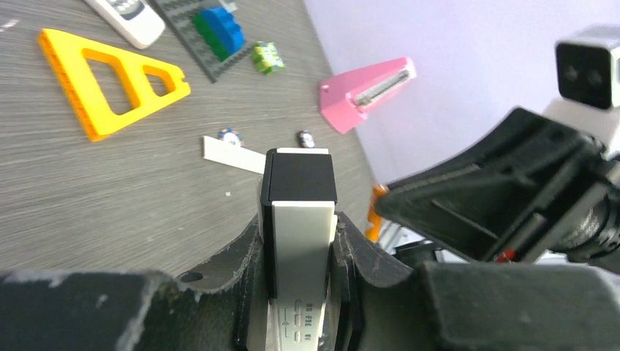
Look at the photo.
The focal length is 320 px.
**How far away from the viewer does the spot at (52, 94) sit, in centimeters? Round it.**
26 centimeters

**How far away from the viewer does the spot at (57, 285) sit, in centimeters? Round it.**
3 centimeters

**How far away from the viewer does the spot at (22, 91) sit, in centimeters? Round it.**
24 centimeters

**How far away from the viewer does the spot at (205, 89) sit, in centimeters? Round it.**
41 centimeters

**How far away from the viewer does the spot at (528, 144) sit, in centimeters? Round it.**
19 centimeters

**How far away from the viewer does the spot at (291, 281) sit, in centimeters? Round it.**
11 centimeters

